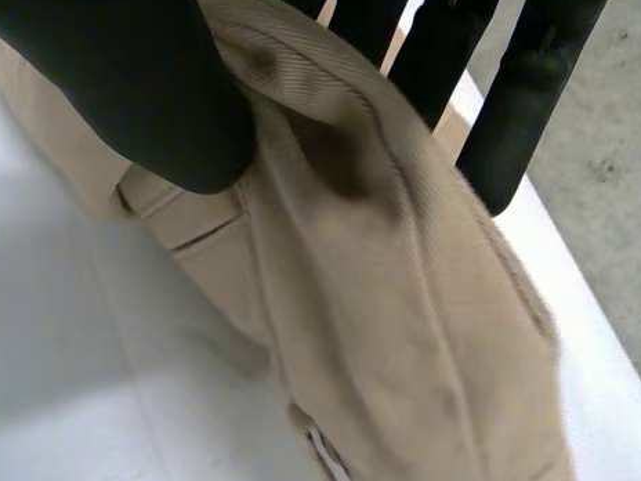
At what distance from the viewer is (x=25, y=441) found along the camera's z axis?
147mm

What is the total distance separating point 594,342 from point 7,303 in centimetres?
52.6

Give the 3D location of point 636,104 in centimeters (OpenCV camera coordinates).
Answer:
(32.1, -13.8, 54.6)

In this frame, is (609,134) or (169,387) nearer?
(169,387)

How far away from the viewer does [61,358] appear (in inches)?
6.25

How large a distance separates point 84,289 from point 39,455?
48 millimetres

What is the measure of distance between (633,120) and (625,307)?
0.197m

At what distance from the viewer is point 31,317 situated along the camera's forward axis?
158 millimetres

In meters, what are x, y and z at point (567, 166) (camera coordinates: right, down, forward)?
(0.271, -0.081, 0.595)

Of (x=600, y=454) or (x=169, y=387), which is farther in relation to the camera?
(x=600, y=454)

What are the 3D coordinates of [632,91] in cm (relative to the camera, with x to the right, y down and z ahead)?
(31.8, -15.1, 54.6)

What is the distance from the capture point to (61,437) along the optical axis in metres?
0.153

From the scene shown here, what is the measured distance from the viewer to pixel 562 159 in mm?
597

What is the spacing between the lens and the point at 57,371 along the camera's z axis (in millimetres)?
157

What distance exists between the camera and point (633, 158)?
55.7cm

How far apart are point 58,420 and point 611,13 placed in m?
0.609

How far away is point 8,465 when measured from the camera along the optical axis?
0.143 meters

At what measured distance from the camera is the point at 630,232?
22.50 inches

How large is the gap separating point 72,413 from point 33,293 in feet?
0.119

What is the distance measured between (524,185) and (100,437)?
0.532 m
